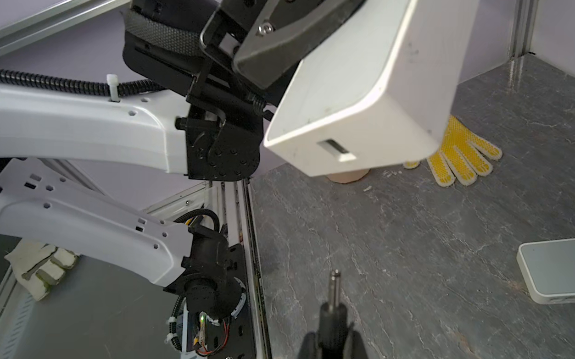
(1) Let me know the depth of the surface at (285, 122).
Solution: 110 mm
(2) From where this photo was taken, how far away is the plug at (333, 307)?
Solution: 88 mm
(3) The small white box at (574, 268) closer than 700 mm to the lens? Reply YES or NO.
Solution: YES
(4) Is the surface at (307, 63) farther from the camera than the surface at (266, 317), or is it the other way around?
Solution: the surface at (266, 317)
(5) The small white box at (574, 268) to the plug at (333, 307), how far?
Solution: 430 mm
(6) Quick one: depth of the yellow glove at (463, 155)?
Solution: 527 mm
